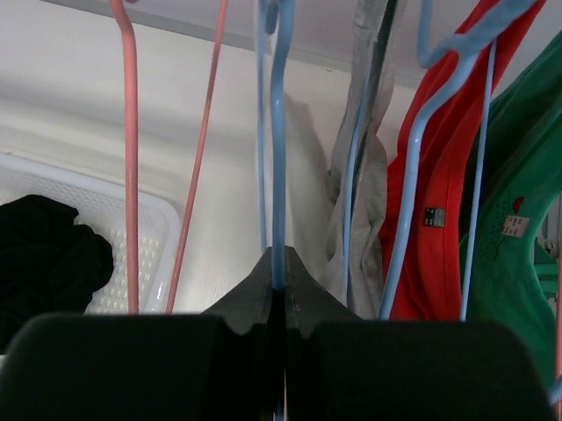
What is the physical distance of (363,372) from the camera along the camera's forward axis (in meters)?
0.030

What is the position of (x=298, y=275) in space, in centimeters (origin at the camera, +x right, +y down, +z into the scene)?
(0.5, 1.9, 10.8)

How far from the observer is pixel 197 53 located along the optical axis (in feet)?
1.812

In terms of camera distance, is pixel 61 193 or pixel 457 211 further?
pixel 61 193

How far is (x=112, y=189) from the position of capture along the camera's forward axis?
0.400 m

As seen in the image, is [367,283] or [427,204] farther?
[367,283]

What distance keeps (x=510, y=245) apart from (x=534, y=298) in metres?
0.040

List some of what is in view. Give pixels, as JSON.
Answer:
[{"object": "blue hanger", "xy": [279, 158]}, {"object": "pink hanger", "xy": [130, 158]}]

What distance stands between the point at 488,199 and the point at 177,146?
418 mm

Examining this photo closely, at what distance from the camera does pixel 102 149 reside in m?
0.510

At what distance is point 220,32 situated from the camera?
0.549 meters

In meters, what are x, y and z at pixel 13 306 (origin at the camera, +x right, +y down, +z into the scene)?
(-0.287, 0.098, 0.362)

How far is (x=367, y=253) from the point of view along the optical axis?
377 millimetres

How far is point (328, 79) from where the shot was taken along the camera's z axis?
1.848 feet

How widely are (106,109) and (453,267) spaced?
520 millimetres

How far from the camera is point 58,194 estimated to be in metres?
0.441

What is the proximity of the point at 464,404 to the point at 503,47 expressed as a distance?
0.268 m

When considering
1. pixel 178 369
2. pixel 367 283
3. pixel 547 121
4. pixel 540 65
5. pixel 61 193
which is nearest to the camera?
pixel 178 369
